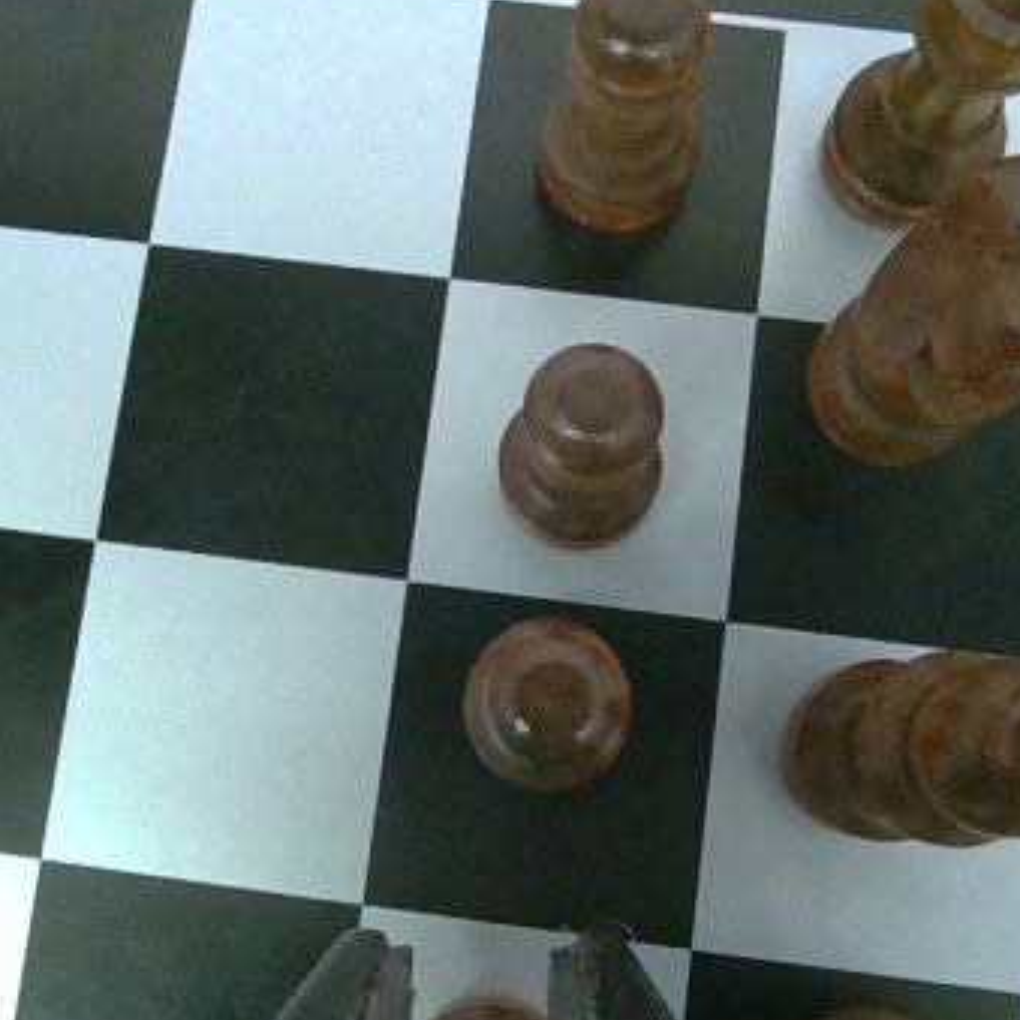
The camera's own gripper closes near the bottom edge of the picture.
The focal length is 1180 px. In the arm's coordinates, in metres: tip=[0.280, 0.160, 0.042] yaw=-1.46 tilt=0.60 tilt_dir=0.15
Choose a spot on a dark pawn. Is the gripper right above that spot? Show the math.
Dark pawn: pixel (618, 127)
Where the gripper would land: (494, 970)
Error right in the image ≈ 0.010 m
Error up in the image ≈ 0.075 m
Image right, in the arm's axes = (cos(yaw), sin(yaw)) = (cos(-1.46), sin(-1.46)) = (0.111, -0.994)
Image up, in the arm's axes = (-sin(yaw), cos(yaw)) = (0.994, 0.111)
Move = error right × image right + error up × image up = 0.010 × (0.111, -0.994) + 0.075 × (0.994, 0.111) = (0.076, -0.002) m
Target = tip + move = (0.280, 0.160) + (0.076, -0.002) = (0.356, 0.158) m
Distance to move = √(0.076² + (-0.002)²) = 0.076 m
Lined up (within 0.02 m)? 0.076 ≥ 0.02, so no
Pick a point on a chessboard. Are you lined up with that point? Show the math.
Chessboard: pixel (43, 278)
Where the gripper would land: (494, 970)
Error right in the image ≈ -0.048 m
Error up in the image ≈ 0.069 m
Image right, in the arm's axes = (cos(yaw), sin(yaw)) = (cos(-1.46), sin(-1.46)) = (0.111, -0.994)
Image up, in the arm's axes = (-sin(yaw), cos(yaw)) = (0.994, 0.111)
Move = error right × image right + error up × image up = -0.048 × (0.111, -0.994) + 0.069 × (0.994, 0.111) = (0.063, 0.055) m
Target = tip + move = (0.280, 0.160) + (0.063, 0.055) = (0.343, 0.215) m
Distance to move = √(0.063² + 0.055²) = 0.084 m
Lined up (within 0.02 m)? 0.084 ≥ 0.02, so no
